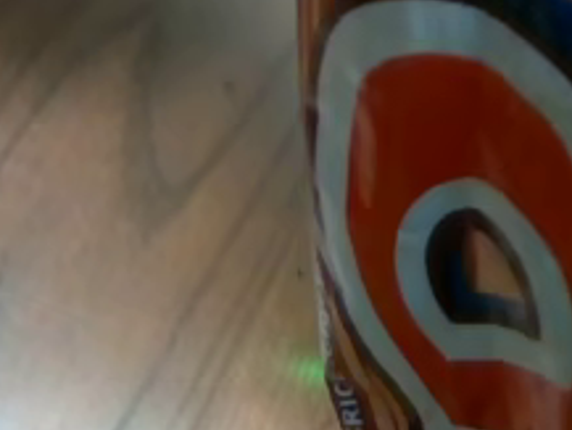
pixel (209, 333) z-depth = 29.3cm.
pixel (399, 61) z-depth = 6.1cm.
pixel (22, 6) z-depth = 23.1cm.
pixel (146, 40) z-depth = 26.3cm.
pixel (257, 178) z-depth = 30.8cm.
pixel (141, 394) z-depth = 27.0cm.
